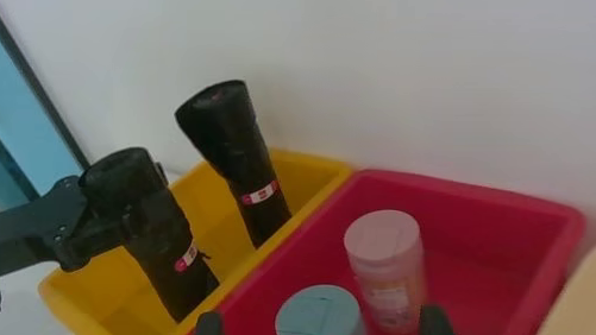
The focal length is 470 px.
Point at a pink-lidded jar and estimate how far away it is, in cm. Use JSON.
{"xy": [381, 241], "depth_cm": 30.3}
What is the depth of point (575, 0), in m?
0.24
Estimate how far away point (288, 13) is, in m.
0.36
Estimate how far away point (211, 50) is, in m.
0.45
